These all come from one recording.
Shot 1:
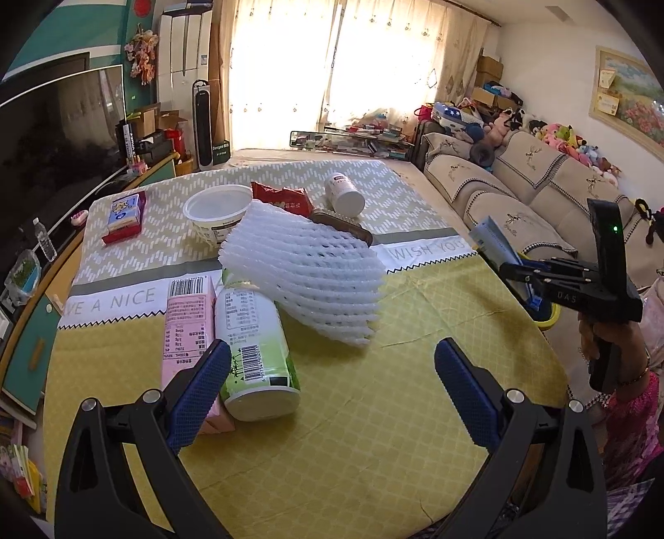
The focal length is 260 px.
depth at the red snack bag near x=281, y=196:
11 inches
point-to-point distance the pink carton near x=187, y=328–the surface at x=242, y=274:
2 inches
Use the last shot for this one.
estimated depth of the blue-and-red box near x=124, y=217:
11 inches
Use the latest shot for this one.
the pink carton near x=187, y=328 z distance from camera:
6 inches
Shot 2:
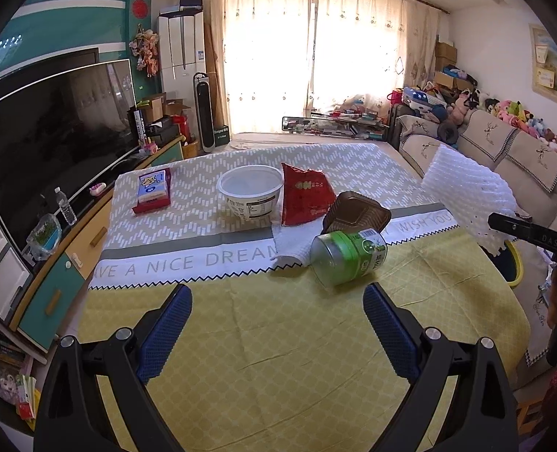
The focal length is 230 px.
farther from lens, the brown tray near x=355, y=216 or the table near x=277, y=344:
The brown tray
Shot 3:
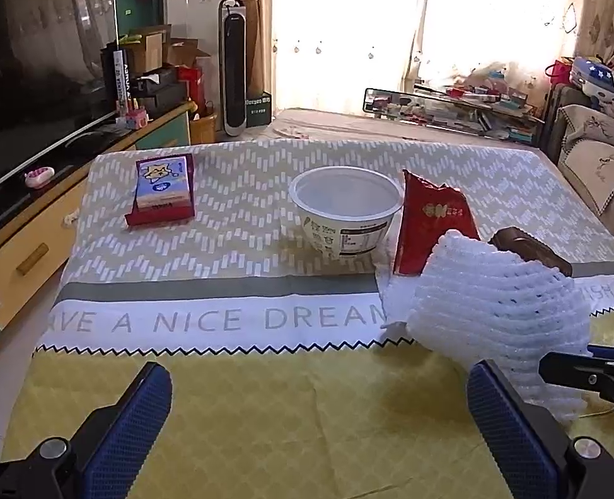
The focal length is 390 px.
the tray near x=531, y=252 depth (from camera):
9 inches
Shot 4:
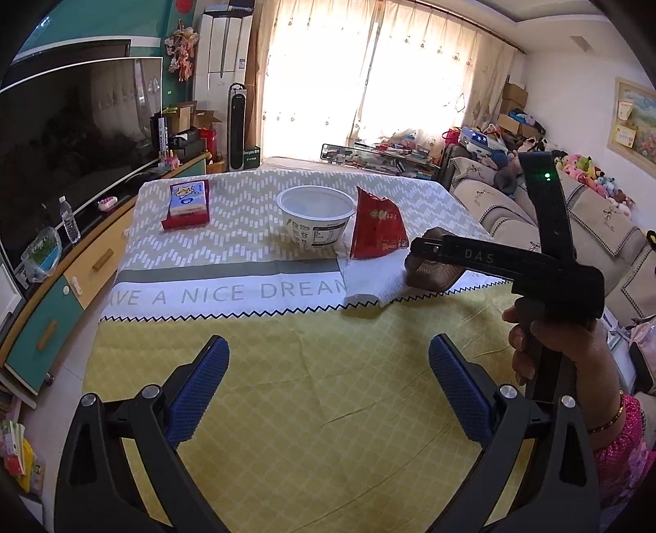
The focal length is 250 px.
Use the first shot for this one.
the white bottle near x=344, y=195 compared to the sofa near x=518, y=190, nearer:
The white bottle
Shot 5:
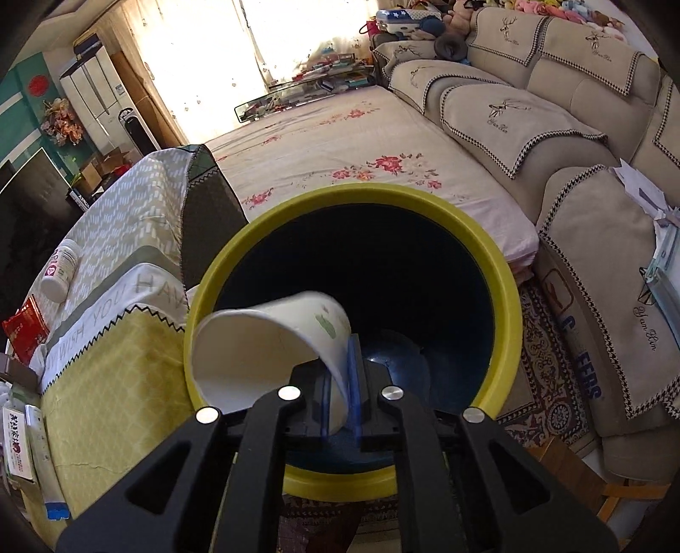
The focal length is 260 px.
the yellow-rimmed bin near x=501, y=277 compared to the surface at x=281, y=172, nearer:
The yellow-rimmed bin near x=501, y=277
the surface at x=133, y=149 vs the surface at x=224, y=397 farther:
The surface at x=133, y=149
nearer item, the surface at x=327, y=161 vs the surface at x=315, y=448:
The surface at x=315, y=448
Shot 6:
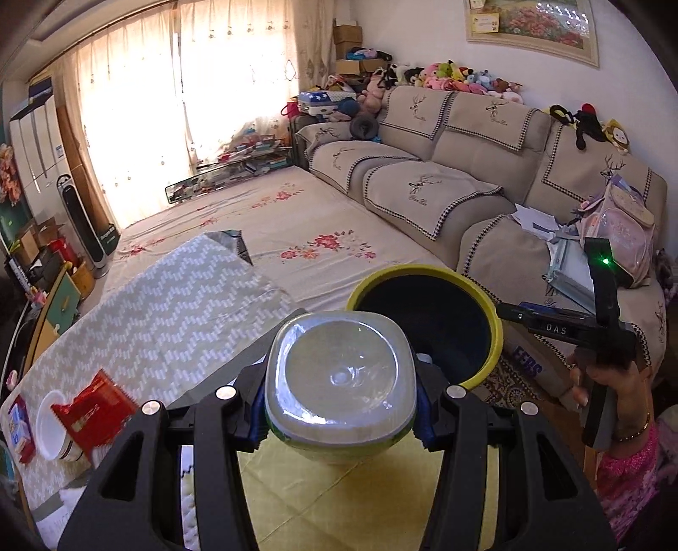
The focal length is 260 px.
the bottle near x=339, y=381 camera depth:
3 inches
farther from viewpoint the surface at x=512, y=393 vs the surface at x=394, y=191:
The surface at x=394, y=191
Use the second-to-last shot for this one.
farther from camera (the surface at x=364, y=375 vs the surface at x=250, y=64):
The surface at x=250, y=64
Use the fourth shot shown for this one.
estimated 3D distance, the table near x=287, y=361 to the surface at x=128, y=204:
56 inches
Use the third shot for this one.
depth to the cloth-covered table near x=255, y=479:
7 inches
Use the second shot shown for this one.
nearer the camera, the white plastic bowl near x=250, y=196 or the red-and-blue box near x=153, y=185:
The white plastic bowl
